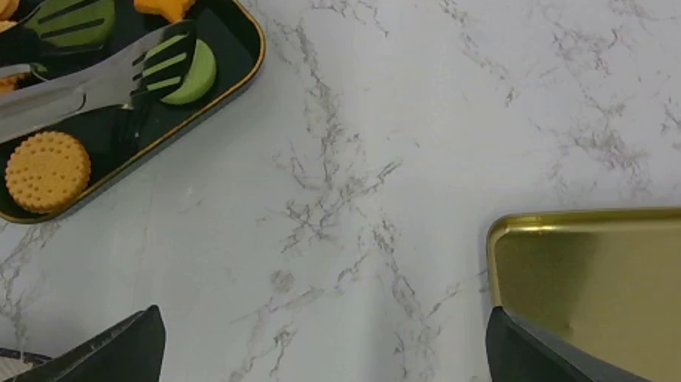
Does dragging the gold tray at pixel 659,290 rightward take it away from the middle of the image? Yes.
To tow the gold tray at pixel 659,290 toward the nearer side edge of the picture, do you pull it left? No.
